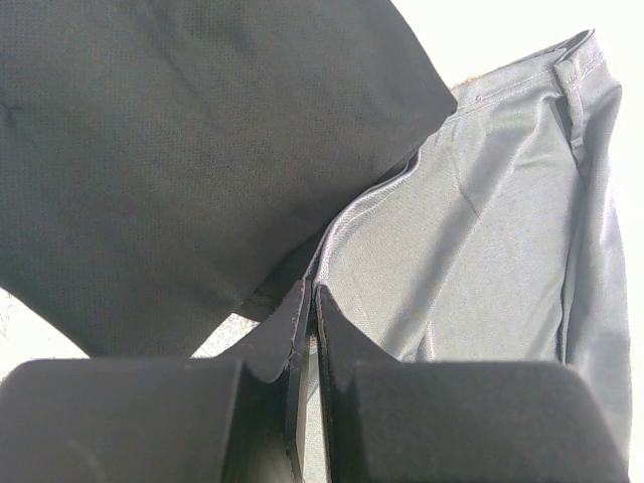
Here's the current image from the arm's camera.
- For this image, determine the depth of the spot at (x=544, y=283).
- The camera is 0.332 metres from the spot at (x=544, y=283).
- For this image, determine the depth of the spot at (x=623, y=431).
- The camera is 0.379 metres from the spot at (x=623, y=431).
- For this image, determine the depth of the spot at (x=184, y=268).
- The camera is 0.185 metres from the spot at (x=184, y=268).
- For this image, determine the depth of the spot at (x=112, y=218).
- The camera is 0.169 metres from the spot at (x=112, y=218).
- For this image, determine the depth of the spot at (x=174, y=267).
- The camera is 0.183 metres from the spot at (x=174, y=267).
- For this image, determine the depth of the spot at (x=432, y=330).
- The camera is 0.294 metres from the spot at (x=432, y=330).
